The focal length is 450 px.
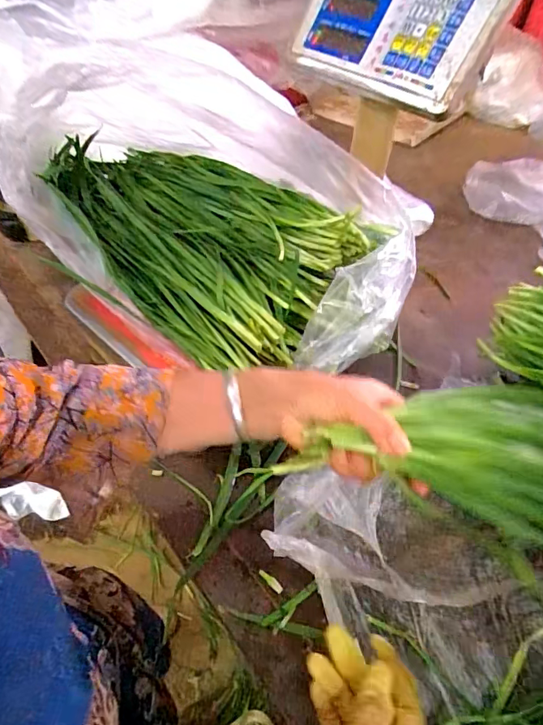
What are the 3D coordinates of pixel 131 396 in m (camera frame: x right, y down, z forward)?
(-0.106, 0.027, 0.335)

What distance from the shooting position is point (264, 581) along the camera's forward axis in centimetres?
44.5

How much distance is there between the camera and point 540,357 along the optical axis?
1.589ft

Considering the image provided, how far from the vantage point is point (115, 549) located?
1.214 m

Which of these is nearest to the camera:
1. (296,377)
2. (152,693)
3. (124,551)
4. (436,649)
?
(296,377)

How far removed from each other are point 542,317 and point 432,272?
11.94 inches

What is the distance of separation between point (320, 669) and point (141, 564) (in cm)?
101.9

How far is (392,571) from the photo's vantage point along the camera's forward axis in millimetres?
444

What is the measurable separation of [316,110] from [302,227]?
28.5 centimetres

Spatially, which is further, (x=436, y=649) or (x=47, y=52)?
(x=47, y=52)

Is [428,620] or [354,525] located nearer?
[428,620]

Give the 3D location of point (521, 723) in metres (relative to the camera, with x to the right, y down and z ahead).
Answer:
(0.197, 0.286, 0.349)

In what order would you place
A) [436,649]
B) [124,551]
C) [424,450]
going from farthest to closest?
[124,551], [436,649], [424,450]

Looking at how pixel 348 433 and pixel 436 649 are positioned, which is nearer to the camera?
pixel 348 433

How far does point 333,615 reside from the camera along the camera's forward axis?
0.394 m

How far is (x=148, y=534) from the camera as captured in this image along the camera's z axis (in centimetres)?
123.8

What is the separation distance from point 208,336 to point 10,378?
0.210 m

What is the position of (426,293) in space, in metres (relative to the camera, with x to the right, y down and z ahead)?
(0.251, -0.108, 0.760)

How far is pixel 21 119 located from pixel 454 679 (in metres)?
0.657

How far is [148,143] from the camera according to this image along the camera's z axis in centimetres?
60.2

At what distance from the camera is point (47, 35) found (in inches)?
31.48

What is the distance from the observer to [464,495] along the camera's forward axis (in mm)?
306

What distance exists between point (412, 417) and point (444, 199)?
2.430 feet
